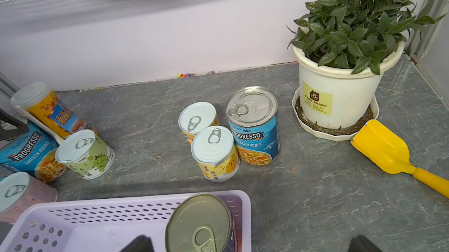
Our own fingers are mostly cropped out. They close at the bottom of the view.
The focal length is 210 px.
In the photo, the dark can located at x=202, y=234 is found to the left of the gripper.
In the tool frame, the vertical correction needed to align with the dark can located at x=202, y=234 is 104 millimetres down.
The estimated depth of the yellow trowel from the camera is 365 millimetres.
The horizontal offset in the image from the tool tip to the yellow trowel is 220 millimetres right.
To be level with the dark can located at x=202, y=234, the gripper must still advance 90 millimetres.
